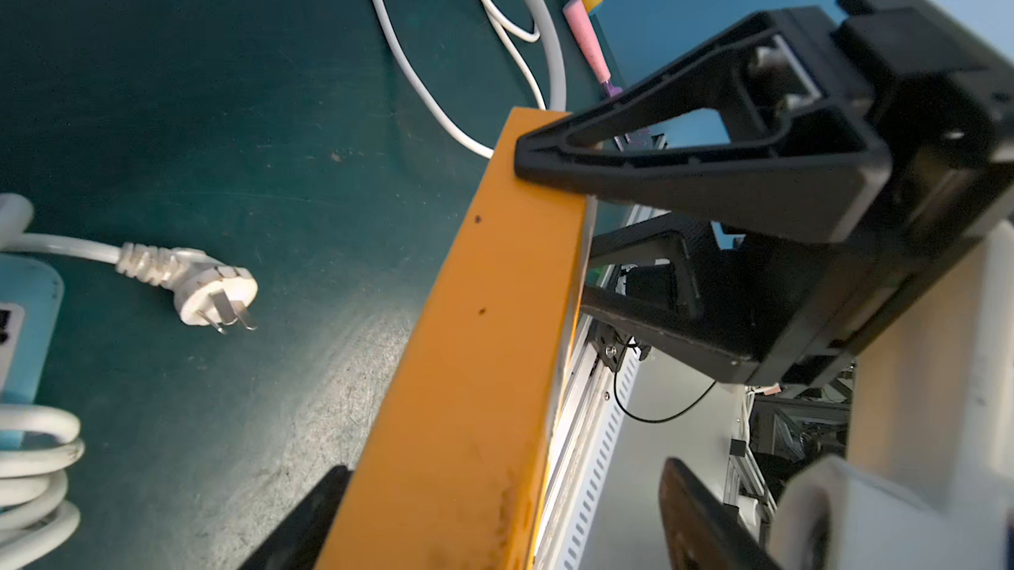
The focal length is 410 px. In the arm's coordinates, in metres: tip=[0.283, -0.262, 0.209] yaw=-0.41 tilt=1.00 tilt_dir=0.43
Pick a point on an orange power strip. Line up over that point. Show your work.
Orange power strip: pixel (469, 348)
Where the gripper would land: (258, 387)
Offset right in the image: about -0.009 m (measured in the arm's xy plane; from this camera angle, the point appears right of the landing spot)
Offset up in the image: about 0.025 m
Image right, in the arm's axes = (cos(yaw), sin(yaw)) = (cos(-0.41), sin(-0.41)) = (0.917, -0.399)
Image up, in the arm's axes = (-sin(yaw), cos(yaw)) = (0.399, 0.917)
Move = offset right * image right + offset up * image up = -0.009 * (0.917, -0.399) + 0.025 * (0.399, 0.917) = (0.002, 0.027) m
Target = tip + move = (0.283, -0.262) + (0.002, 0.027) = (0.285, -0.235) m
Length of the move = sqrt(0.002^2 + 0.027^2) = 0.027 m
Lined up before moving (within 0.02 m)? 0.027 >= 0.02, so no
